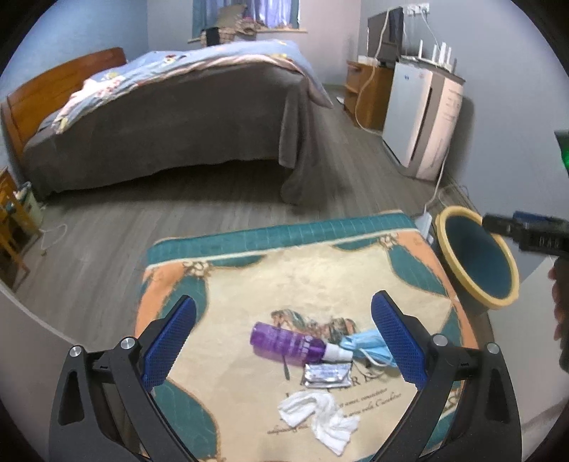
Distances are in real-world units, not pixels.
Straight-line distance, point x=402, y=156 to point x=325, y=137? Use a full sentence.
Between point x=402, y=156 and point x=325, y=137, the distance is 48.6 cm.
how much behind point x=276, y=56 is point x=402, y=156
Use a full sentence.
Behind point x=276, y=56, at a greater camera distance, sits point x=402, y=156, by 43.7 cm.
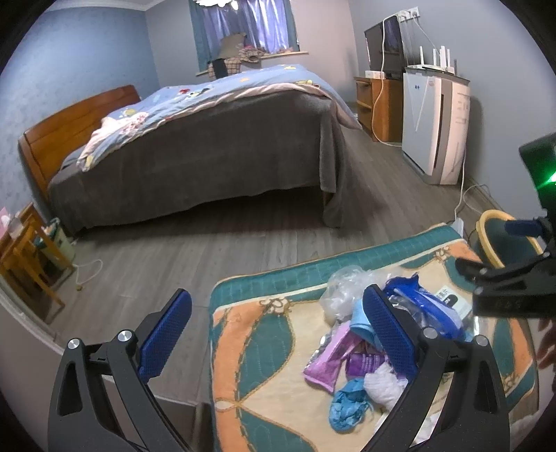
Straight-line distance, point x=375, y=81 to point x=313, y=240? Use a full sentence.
Between point x=375, y=81 and point x=313, y=240, the distance is 124.2 cm.
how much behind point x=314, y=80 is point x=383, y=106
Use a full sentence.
Behind point x=314, y=80, at a greater camera distance, sits point x=383, y=106, by 61.8 cm.
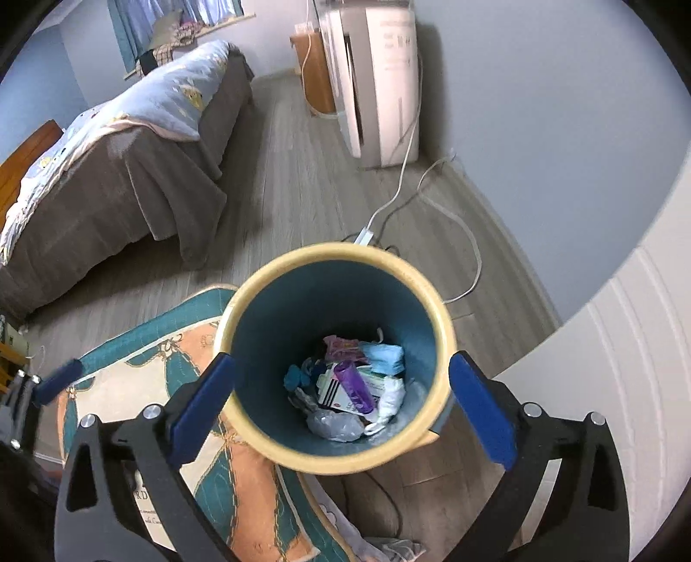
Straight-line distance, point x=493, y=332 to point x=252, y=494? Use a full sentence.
Between point x=493, y=332 and point x=252, y=494, the distance is 52.1 cm.
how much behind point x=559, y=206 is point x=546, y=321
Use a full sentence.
Behind point x=559, y=206, at a greater camera distance, sits point x=546, y=321, by 9.0 cm.
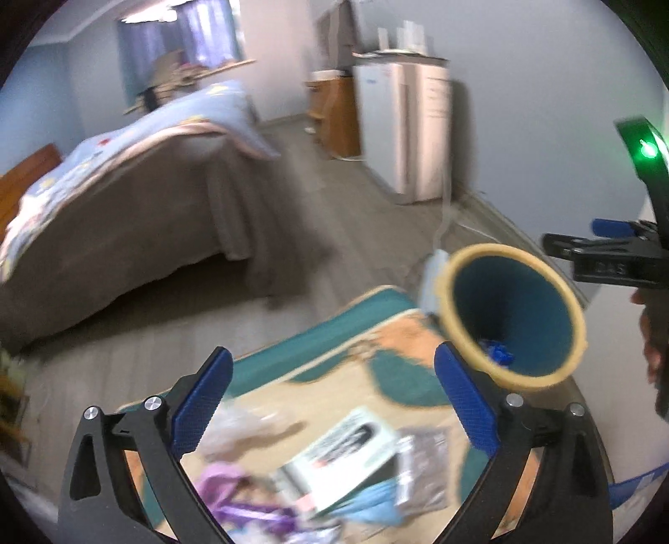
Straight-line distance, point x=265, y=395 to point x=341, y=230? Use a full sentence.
Between point x=265, y=395 and point x=341, y=230, the distance is 70.0 cm.
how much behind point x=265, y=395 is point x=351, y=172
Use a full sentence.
Behind point x=265, y=395, at a greater camera distance, sits point x=351, y=172, by 97.6 cm.
